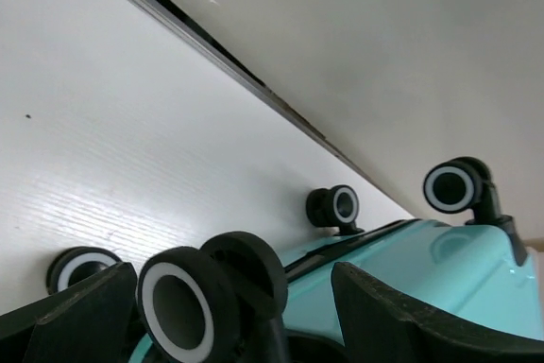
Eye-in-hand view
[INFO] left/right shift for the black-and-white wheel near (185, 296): left: 0.8in
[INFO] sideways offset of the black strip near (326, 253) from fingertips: right: 2.9in
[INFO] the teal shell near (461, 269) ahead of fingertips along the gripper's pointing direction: 2.4in
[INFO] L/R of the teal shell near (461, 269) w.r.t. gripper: right
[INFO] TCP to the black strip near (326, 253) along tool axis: 4.0in
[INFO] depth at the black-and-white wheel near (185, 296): 6.0in
